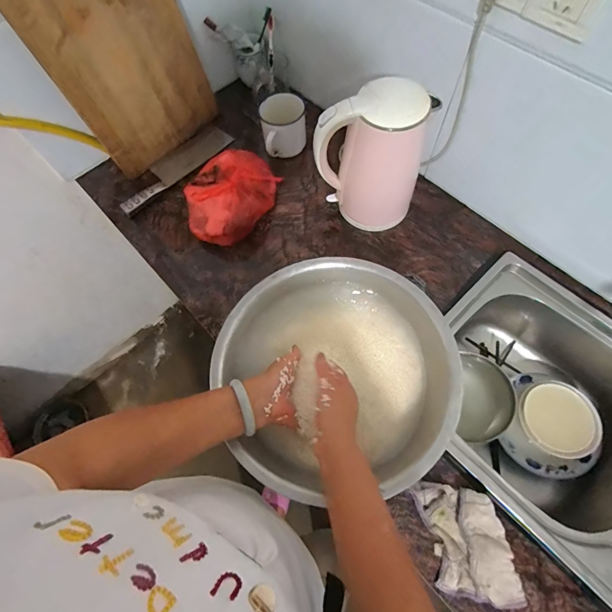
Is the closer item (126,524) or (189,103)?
(126,524)

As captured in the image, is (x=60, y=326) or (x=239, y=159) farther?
(x=60, y=326)

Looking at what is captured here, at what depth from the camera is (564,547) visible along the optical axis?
0.491 metres

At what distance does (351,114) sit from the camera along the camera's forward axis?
20.84 inches

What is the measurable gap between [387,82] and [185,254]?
49.1 centimetres

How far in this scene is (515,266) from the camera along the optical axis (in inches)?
26.49

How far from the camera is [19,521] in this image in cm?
21.3

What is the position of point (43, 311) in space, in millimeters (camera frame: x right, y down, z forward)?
(-771, 16, 1011)

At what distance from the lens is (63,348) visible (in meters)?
1.189

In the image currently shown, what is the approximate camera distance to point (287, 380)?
0.475m

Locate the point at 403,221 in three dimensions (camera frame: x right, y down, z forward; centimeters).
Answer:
(20.7, -18.0, 72.9)

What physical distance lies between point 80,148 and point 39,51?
0.793ft

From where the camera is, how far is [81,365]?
4.320 ft

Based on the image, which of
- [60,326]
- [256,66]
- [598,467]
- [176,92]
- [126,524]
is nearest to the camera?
[126,524]

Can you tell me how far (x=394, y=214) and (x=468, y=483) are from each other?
496mm

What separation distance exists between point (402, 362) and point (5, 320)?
3.478ft

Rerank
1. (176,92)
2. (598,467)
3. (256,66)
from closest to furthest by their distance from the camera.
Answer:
(598,467) < (176,92) < (256,66)

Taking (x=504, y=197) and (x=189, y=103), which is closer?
(x=504, y=197)

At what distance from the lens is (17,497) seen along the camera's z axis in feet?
0.769

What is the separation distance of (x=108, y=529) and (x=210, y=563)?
0.074m

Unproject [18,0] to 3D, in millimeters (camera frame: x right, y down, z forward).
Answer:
(-432, -459, 517)

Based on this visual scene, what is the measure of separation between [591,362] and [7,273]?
1372mm

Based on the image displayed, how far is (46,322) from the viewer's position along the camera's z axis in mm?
1048
